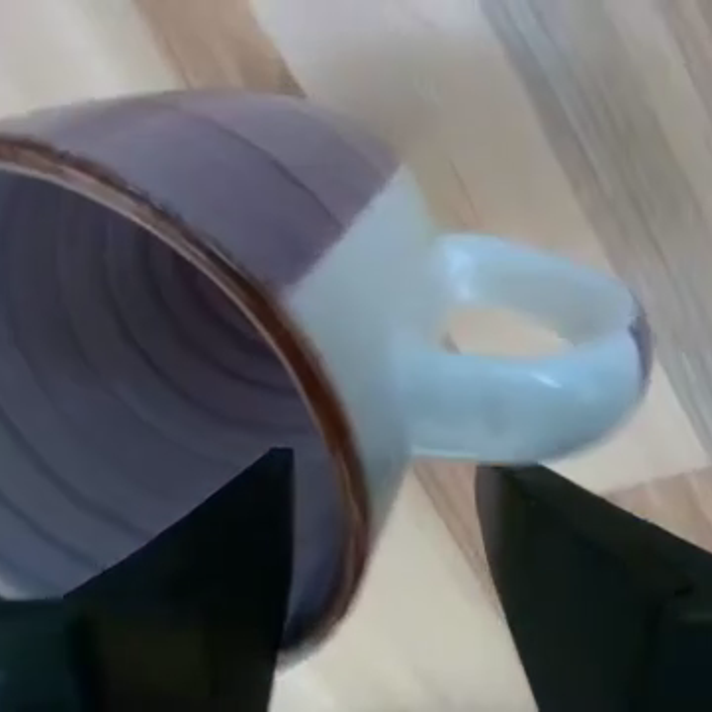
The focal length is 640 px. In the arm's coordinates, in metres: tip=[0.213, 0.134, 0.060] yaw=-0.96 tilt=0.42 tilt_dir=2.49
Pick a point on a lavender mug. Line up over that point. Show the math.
Lavender mug: pixel (139, 297)
Going straight down, the gripper lands at: (382, 475)
Gap right in the image ≈ -0.060 m
Gap up in the image ≈ 0.017 m
Image right, in the arm's axes = (cos(yaw), sin(yaw)) = (cos(-0.96), sin(-0.96)) = (0.574, -0.819)
Image up, in the arm's axes = (-sin(yaw), cos(yaw)) = (0.819, 0.574)
Move = gap right · image right + gap up · image up = -0.060 · (0.574, -0.819) + 0.017 · (0.819, 0.574) = (-0.021, 0.059) m
Target = tip + move = (0.213, 0.134) + (-0.021, 0.059) = (0.192, 0.193) m
Distance to move = √((-0.021)² + 0.059²) = 0.063 m
Lined up before moving (within 0.02 m)? 0.063 ≥ 0.02, so no
